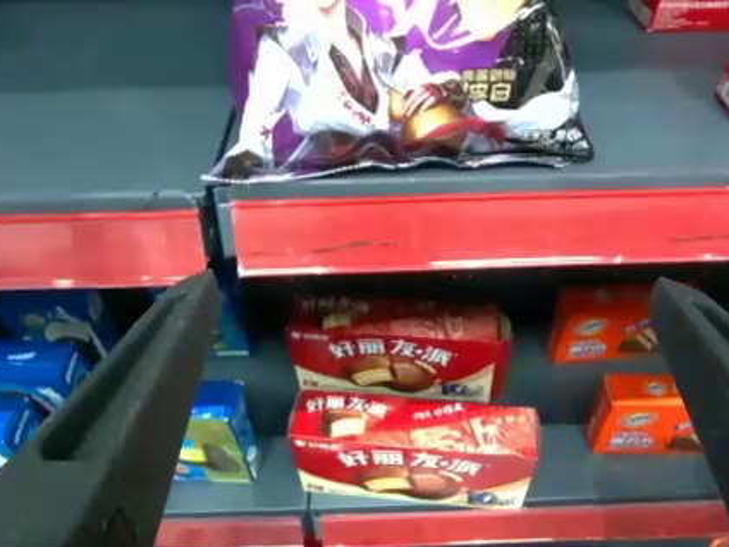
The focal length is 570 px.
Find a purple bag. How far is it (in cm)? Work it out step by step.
Position in the image: (401, 78)
Opposite edges: (234, 91), (578, 91)
Apparent size = 578 - 234 = 344 px
True size ≈ 16.8 cm
Distance = focal length · true size / apparent size = 570 · 16.8 / 344 = 27.8 cm
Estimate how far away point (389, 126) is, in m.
0.267
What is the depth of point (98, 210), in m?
0.293
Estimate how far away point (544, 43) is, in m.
0.263
